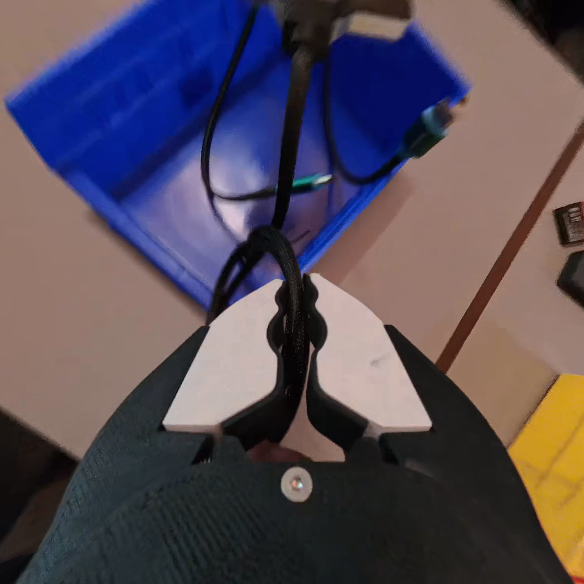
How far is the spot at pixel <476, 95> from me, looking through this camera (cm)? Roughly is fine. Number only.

36

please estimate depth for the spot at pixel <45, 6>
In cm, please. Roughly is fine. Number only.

28

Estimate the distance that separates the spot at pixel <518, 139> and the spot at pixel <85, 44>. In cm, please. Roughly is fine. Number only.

49

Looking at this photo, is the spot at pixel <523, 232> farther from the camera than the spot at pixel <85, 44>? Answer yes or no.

Yes.

